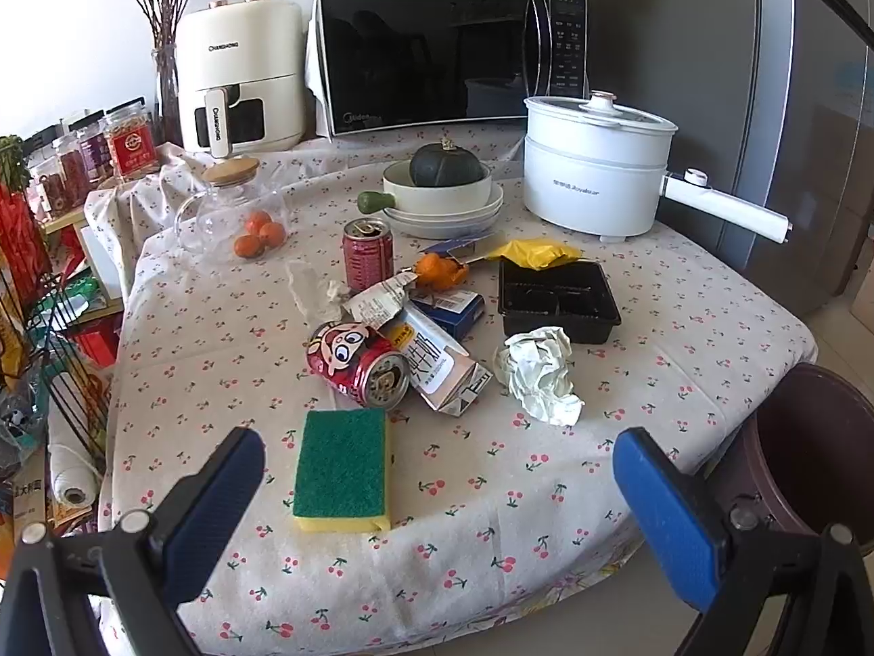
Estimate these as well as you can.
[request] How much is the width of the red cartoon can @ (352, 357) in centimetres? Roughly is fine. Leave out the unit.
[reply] 5
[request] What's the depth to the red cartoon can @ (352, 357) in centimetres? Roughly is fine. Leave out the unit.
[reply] 30
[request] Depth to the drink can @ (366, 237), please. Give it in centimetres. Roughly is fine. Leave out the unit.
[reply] 40
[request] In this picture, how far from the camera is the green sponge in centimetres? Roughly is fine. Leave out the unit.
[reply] 24
